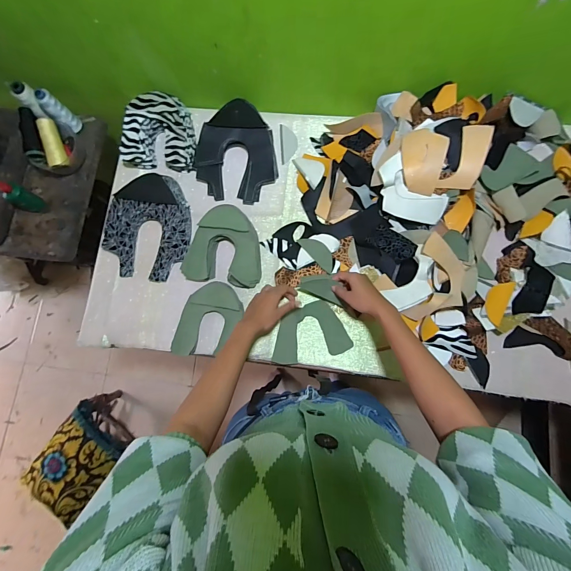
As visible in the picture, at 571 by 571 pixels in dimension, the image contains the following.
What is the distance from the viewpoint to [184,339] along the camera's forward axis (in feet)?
2.208

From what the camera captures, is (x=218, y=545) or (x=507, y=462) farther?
(x=507, y=462)

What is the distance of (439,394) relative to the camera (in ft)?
1.375

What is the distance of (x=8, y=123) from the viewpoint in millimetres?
830

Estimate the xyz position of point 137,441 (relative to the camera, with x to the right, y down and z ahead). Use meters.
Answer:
(-0.158, 0.168, 0.333)

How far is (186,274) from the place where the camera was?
698 mm

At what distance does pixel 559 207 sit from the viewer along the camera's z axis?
636mm

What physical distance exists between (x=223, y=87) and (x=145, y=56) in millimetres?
169

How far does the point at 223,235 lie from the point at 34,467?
1.026 meters

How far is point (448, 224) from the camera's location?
0.657 m

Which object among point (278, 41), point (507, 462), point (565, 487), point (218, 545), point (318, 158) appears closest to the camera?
point (218, 545)

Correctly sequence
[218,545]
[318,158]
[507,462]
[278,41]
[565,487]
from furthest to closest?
[565,487] → [318,158] → [278,41] → [507,462] → [218,545]

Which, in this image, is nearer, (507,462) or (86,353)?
(507,462)

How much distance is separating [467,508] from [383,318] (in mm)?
294

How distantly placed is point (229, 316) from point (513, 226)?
638 mm

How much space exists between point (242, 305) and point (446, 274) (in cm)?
43.7

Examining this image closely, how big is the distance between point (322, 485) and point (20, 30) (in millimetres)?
1000

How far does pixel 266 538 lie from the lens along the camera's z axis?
206 mm

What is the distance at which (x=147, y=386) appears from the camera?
4.469 feet

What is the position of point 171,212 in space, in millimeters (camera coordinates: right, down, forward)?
(-257, -165, 700)

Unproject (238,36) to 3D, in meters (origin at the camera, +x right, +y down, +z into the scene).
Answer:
(-0.088, -0.472, 0.590)

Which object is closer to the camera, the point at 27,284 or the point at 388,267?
the point at 388,267

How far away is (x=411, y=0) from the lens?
514 millimetres
